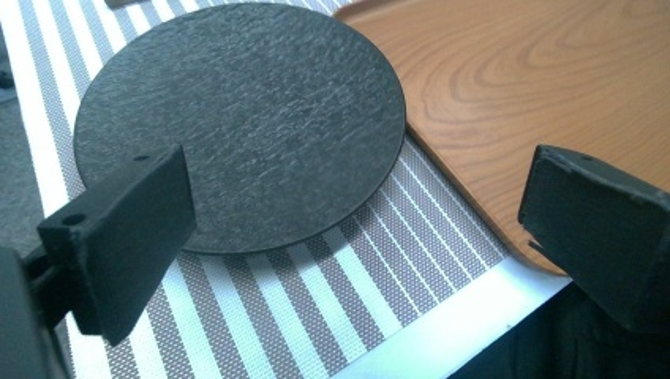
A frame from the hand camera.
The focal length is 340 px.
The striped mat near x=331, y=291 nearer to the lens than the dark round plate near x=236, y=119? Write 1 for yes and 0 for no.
1
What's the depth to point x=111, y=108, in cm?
About 22.1 cm
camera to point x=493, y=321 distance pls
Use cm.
About 18.6 cm
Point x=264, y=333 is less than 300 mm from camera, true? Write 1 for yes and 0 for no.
1
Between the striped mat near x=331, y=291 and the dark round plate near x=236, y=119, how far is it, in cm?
About 12.8 cm
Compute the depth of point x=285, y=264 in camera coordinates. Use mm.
About 194 mm
